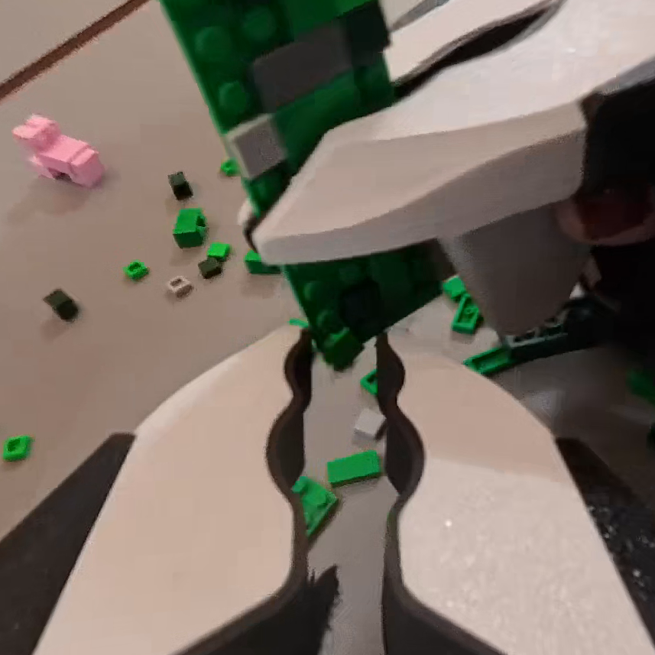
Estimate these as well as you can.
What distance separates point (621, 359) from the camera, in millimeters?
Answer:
~194 mm
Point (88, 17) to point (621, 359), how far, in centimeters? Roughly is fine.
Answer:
~43 cm
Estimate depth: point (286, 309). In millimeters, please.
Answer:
~235 mm
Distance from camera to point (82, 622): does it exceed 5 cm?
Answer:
yes
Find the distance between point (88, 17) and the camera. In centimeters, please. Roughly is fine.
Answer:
~46 cm
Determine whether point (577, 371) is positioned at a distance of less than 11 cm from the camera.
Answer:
no
